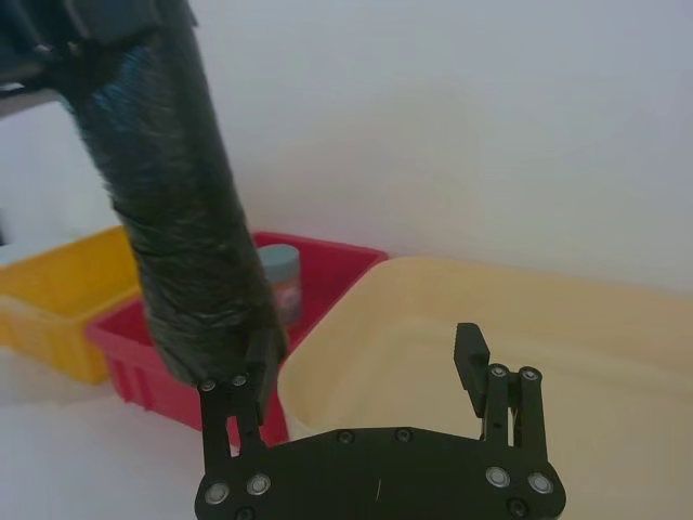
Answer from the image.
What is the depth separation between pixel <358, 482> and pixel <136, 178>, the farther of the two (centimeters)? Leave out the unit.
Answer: 4
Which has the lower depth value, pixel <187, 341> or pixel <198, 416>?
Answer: pixel <187, 341>
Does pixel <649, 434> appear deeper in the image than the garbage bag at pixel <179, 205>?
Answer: Yes.
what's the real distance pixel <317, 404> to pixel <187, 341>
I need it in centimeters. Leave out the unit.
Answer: 18
